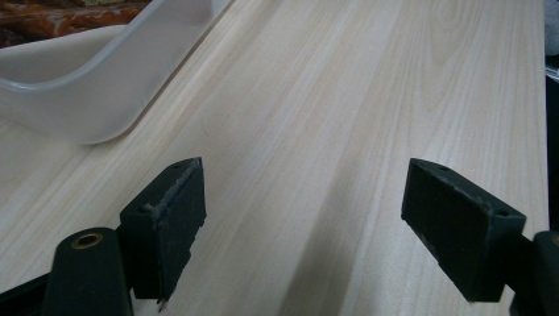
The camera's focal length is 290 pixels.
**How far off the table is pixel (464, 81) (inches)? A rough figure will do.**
0

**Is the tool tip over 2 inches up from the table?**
No

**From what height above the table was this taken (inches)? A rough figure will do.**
5

